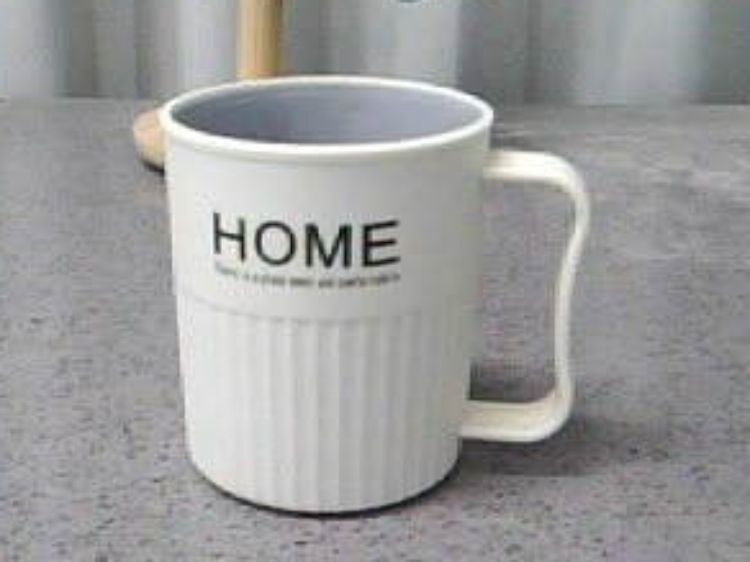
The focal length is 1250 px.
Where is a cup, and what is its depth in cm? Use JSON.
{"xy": [324, 196], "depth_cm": 27.2}
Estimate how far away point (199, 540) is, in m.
0.30
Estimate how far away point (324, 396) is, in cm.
29.7
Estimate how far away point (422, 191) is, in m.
0.28
